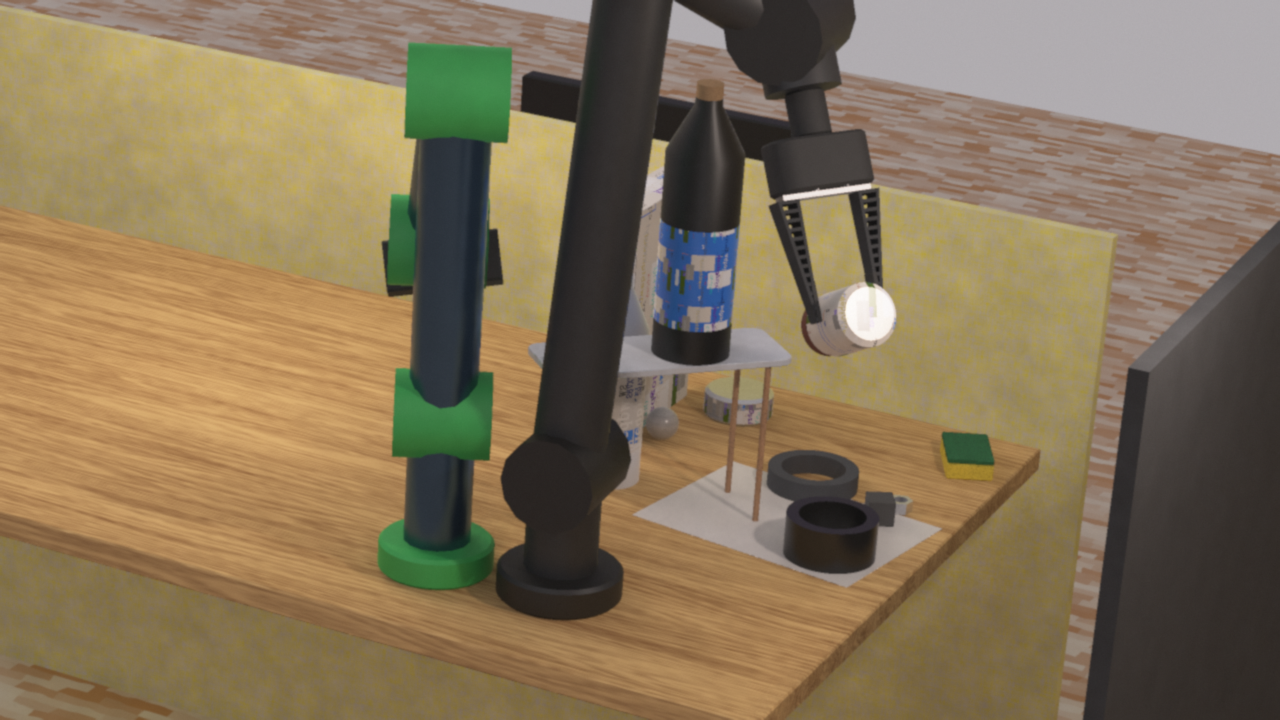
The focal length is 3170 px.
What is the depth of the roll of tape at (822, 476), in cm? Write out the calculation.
Physical size ≈ 10.7 cm
Edges: (767, 476), (858, 476)
Apparent size = 858 - 767 = 91 px
Distance from the camera = focal length × physical size / apparent size = 3170 × 10.7 / 91 = 372.7 cm
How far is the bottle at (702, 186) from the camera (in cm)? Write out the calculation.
Physical size ≈ 31.8 cm
Edges: (688, 364), (711, 79)
Apparent size = √((711 - 688)² + (364 - 79)²) = 286 px
Distance from the camera = focal length × physical size / apparent size = 3170 × 31.8 / 286 = 352.5 cm
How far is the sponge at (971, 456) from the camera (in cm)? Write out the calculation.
Physical size ≈ 6.2 cm
Edges: (941, 454), (993, 458)
Apparent size = √((993 - 941)² + (458 - 454)²) = 52 px
Distance from the camera = focal length × physical size / apparent size = 3170 × 6.2 / 52 = 378.0 cm
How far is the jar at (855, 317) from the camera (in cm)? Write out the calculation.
Physical size ≈ 10.0 cm
Edges: (803, 335), (893, 305)
Apparent size = √((893 - 803)² + (335 - 305)²) = 95 px
Distance from the camera = focal length × physical size / apparent size = 3170 × 10.0 / 95 = 333.7 cm
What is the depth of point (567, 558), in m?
3.336
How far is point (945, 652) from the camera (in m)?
4.207
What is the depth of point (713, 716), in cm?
316.2
